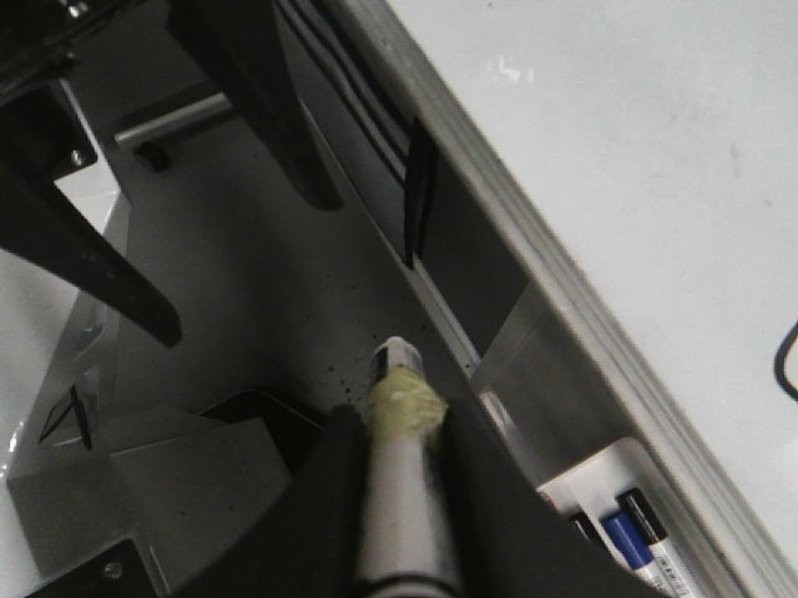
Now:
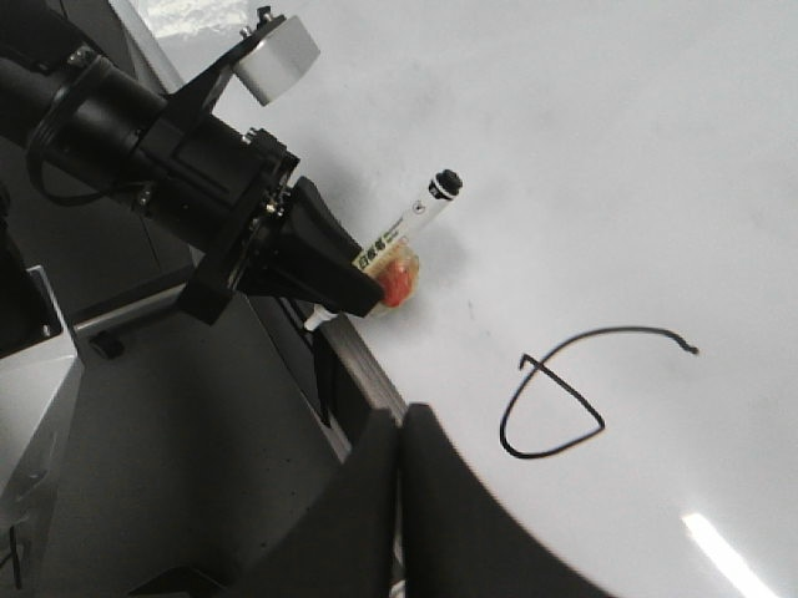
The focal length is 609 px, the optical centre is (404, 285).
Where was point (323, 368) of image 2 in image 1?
[415, 205]
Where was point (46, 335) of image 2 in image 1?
[78, 164]
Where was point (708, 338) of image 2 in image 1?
out of view
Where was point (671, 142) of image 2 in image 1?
out of view
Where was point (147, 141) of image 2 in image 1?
moved
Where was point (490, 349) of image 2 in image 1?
[766, 226]
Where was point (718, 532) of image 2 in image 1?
out of view
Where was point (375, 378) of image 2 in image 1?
[551, 254]
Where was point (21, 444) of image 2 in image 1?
[68, 300]
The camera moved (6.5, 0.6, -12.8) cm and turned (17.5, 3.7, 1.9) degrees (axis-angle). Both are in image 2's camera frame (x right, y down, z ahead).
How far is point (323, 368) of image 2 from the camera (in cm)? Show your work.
Match in image 1: (415, 205)
Lens distortion: small
Corrected for the turn = (415, 205) rotated by (-17.5, -3.7, -1.9) degrees = (376, 393)
Parallax in x = 376 - 323 = 53 px
Pixels from centre = 376 - 404 = -28 px
Depth = (focal length * move right - pixels from centre * move ahead) / parallax = (609 * 6.5 - (-28) * (-12.8)) / 53 = (3958.5 - 358.4) / 53 = 3600.1 / 53 = 67.9 cm
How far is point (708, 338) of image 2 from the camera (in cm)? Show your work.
Match in image 1: out of view, so can't triangulate
Depth ≈ 29.6 cm
